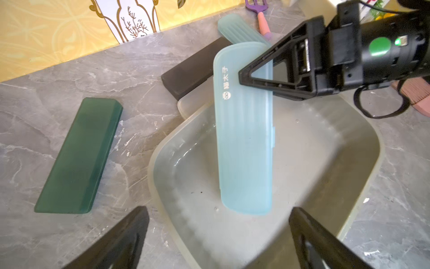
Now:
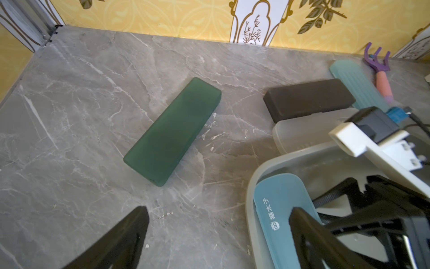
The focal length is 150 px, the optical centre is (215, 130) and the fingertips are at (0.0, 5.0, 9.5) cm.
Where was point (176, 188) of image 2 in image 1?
[104, 204]
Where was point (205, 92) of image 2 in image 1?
[100, 107]
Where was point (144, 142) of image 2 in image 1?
[51, 183]
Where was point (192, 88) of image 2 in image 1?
[85, 110]
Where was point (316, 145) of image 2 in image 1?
[201, 108]
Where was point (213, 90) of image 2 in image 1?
[108, 102]
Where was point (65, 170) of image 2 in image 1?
out of view
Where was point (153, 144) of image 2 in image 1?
[62, 181]
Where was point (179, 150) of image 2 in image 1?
[90, 173]
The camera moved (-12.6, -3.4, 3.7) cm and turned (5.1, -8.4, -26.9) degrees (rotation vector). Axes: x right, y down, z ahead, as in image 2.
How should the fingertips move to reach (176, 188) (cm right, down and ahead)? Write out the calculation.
Match in image 1: (104, 204)
Lens distortion: small
Without the rotation = (104, 204) rotated by (-5.1, 8.4, 26.9) degrees = (110, 162)
Disparity in x = 110 - 176 = -66 px
Pixels from centre = 110 - 215 = -105 px
Depth = (focal length × move right - pixels from centre × move ahead) / disparity = (150 × (-12.6) - (-105) × 3.7) / (-66) = (-1890 - (-388.5)) / (-66) = -1501.5 / (-66) = 22.8 cm
Right of the camera ≈ -5.9 cm
Down from the camera ≈ 8.2 cm
From the fingertips = (right, down, depth) - fingertips = (-5.9, 8.2, 22.8) - (0.0, 5.0, 9.5) = (-5.9, 3.2, 13.3) cm
Would closing now pinch that exact spot? no
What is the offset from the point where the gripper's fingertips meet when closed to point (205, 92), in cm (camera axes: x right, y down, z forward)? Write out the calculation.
Match in image 1: (100, 107)
Lens distortion: small
Without the rotation = (100, 107) rotated by (-5.1, 8.4, 26.9) degrees = (150, 82)
Disparity in x = 150 - 205 = -55 px
Pixels from centre = 150 - 215 = -65 px
Depth = (focal length × move right - pixels from centre × move ahead) / disparity = (150 × (-12.6) - (-65) × 3.7) / (-55) = (-1890 - (-240.5)) / (-55) = -1649.5 / (-55) = 30.0 cm
Right of the camera ≈ -2.1 cm
Down from the camera ≈ -7.1 cm
From the fingertips = (right, down, depth) - fingertips = (-2.1, -7.1, 30.0) - (0.0, 5.0, 9.5) = (-2.1, -12.1, 20.5) cm
Would closing now pinch that exact spot? no
